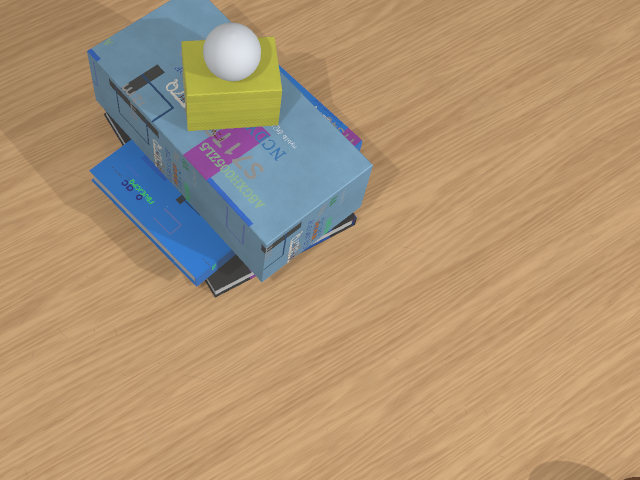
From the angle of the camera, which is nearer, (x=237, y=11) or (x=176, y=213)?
(x=176, y=213)

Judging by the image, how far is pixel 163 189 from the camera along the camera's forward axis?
2.775ft

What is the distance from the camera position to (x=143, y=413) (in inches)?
31.31

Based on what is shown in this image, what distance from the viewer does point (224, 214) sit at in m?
0.786

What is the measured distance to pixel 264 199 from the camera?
0.768m

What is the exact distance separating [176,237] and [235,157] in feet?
0.311

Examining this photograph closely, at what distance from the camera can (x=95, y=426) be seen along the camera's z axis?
78.7cm

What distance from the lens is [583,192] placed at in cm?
92.6

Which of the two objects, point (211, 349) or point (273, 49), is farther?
point (211, 349)

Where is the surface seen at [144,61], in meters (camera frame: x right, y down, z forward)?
(-0.144, -0.146, 0.811)

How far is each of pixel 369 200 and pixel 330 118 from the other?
82 mm

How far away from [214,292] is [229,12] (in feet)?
0.978

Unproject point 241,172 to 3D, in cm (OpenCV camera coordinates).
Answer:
(-6.1, -5.3, 77.6)

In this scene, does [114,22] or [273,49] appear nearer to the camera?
[273,49]

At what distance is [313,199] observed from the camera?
2.533 feet

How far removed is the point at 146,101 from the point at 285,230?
0.517ft

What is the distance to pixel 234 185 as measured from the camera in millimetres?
770
